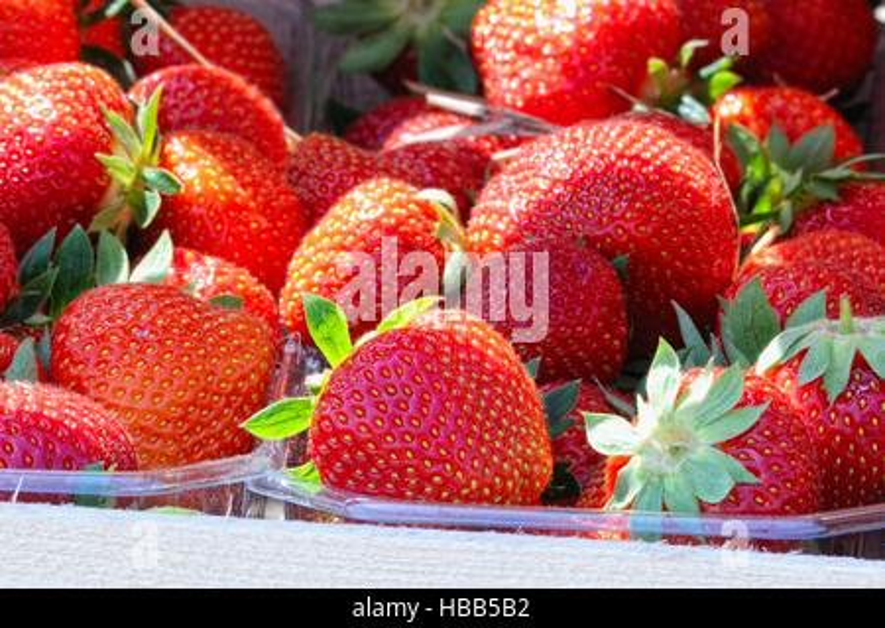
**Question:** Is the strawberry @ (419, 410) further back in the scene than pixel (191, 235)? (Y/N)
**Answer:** N

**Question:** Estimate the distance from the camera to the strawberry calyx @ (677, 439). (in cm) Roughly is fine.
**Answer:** about 44cm

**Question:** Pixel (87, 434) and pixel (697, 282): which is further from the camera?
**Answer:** pixel (697, 282)

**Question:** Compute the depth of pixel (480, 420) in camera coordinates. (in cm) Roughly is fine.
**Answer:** about 44cm

